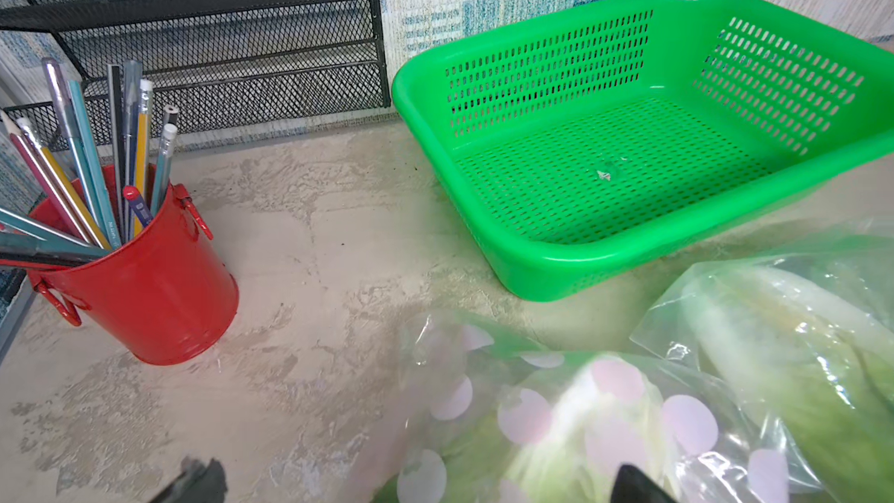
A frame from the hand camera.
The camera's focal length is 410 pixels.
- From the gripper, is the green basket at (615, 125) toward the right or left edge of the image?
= right
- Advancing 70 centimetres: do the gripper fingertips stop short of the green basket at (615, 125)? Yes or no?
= No.
